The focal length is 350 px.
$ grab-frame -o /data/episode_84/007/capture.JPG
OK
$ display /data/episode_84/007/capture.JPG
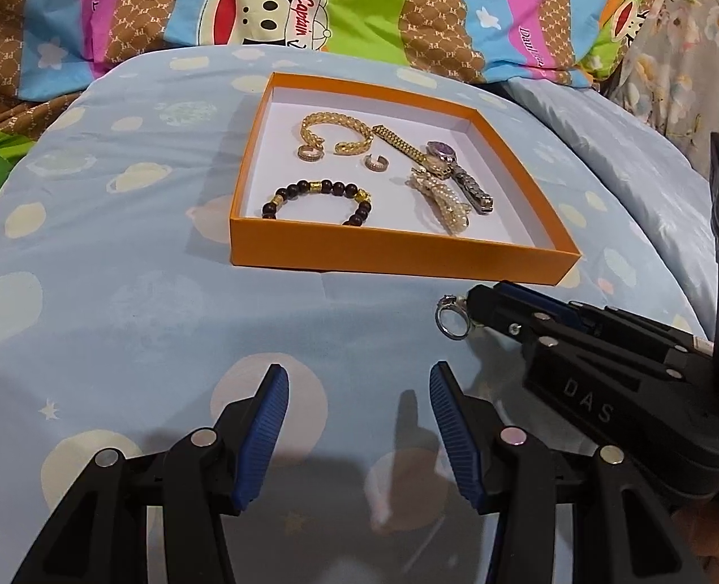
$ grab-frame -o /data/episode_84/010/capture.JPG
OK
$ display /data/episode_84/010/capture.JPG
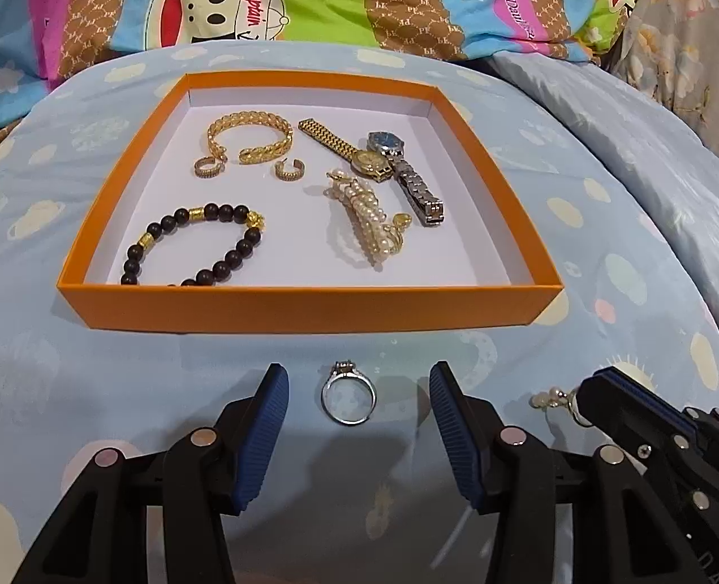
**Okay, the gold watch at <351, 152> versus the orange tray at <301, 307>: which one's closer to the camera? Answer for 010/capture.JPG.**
The orange tray

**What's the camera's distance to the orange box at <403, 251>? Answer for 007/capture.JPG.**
17.1 cm

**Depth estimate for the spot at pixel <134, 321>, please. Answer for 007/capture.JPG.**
13.4 cm

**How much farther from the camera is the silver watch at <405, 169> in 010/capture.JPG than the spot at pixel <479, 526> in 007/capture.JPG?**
8.8 cm

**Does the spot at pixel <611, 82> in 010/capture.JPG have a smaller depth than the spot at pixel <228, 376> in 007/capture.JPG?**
No

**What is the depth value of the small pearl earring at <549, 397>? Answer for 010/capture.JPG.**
13.5 cm

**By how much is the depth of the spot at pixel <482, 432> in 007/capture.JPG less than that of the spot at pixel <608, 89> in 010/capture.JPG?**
44.8 cm

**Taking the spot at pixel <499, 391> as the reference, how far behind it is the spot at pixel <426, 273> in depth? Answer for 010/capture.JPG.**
3.1 cm

